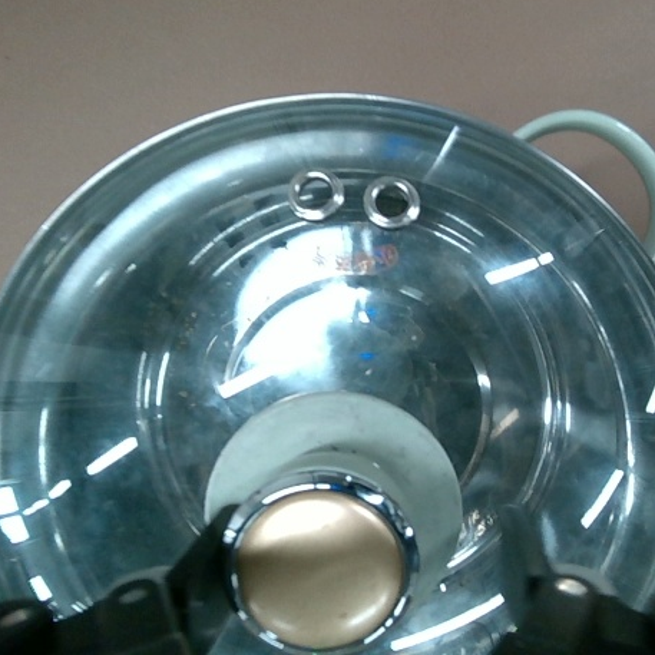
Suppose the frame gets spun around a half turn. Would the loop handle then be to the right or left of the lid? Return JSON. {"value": "left"}
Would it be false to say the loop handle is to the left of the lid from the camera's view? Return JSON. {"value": "yes"}
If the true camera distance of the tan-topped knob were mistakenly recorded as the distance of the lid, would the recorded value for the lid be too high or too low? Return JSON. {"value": "too low"}
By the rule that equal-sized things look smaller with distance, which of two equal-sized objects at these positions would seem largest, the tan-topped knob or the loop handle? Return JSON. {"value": "the tan-topped knob"}
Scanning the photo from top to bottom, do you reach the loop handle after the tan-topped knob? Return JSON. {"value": "no"}
